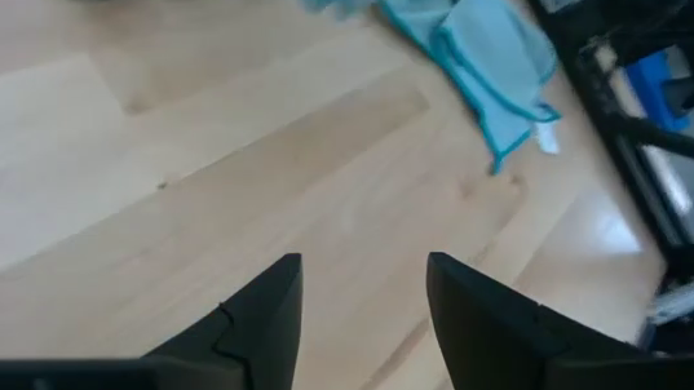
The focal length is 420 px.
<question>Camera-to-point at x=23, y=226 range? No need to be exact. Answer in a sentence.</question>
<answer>The estimated depth of the point at x=23, y=226 from the camera is 21 cm.</answer>
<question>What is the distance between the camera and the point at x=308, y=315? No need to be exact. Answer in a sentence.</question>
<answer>Seen from the camera, the point at x=308, y=315 lies at a depth of 28 cm.</answer>
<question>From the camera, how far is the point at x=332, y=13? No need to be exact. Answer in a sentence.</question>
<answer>In camera coordinates, the point at x=332, y=13 has a depth of 37 cm.</answer>
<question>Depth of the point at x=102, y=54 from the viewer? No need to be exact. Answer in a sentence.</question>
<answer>The point at x=102, y=54 appears at a camera distance of 25 cm.</answer>
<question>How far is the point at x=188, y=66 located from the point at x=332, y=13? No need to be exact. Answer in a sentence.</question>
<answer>The 3D distance between the point at x=188, y=66 and the point at x=332, y=13 comes to 15 cm.</answer>
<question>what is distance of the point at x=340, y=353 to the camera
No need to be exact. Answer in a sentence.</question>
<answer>The distance between the lens and the point at x=340, y=353 is 29 cm.</answer>
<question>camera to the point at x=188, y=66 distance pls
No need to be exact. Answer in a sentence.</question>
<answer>In this image, the depth of the point at x=188, y=66 is roughly 28 cm.</answer>
